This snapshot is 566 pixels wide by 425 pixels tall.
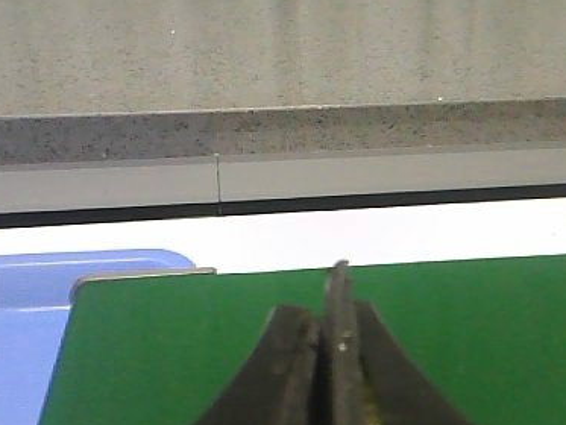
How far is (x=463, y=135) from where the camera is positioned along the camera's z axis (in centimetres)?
58.8

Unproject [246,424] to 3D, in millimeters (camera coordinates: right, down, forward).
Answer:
(-4, 22, 81)

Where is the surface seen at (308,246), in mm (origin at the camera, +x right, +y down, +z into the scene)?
(20, 26, 573)

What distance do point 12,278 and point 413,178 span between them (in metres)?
0.311

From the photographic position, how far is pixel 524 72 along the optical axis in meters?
0.636

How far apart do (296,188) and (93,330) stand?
25.5cm

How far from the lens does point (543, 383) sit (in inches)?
13.73

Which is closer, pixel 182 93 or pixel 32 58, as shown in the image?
pixel 182 93

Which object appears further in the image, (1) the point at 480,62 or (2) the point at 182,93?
(1) the point at 480,62

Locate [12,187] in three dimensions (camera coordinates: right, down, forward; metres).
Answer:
(-0.207, -0.020, 0.586)

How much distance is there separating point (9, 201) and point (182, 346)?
27.9 cm

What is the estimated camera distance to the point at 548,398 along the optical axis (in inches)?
13.41

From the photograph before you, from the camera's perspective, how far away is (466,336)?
378 mm

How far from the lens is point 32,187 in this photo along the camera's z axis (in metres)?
0.587

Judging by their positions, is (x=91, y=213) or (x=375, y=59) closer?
(x=91, y=213)

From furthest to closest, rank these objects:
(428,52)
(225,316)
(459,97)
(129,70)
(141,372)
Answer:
(428,52) > (129,70) > (459,97) > (225,316) > (141,372)

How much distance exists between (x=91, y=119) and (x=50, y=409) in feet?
0.879

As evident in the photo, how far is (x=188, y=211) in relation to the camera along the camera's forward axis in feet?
2.009

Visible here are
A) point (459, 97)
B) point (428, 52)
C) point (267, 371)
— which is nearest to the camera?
point (267, 371)

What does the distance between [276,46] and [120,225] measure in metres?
0.225

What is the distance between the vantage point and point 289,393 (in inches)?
3.47

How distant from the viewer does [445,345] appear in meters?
0.373

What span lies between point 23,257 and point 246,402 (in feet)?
1.503
